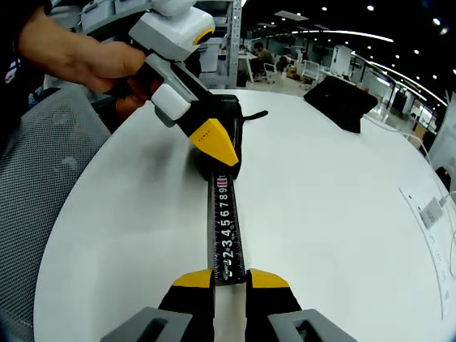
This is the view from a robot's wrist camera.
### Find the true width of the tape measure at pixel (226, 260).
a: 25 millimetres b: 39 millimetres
a

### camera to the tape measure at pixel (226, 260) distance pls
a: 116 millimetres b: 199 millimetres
a

